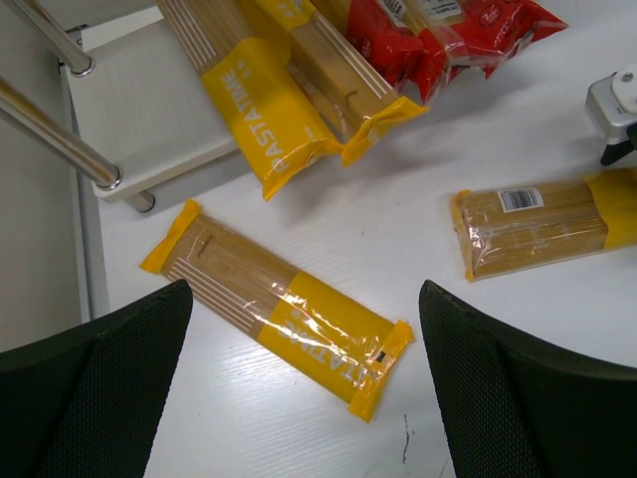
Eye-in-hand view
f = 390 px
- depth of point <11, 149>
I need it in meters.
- 0.45m
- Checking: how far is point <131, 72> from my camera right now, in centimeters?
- 43cm
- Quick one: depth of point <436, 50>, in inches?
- 13in
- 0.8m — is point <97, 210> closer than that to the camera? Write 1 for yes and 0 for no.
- 1
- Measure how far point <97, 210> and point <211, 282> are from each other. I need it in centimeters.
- 20cm
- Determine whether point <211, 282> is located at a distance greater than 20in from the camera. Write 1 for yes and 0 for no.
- 0
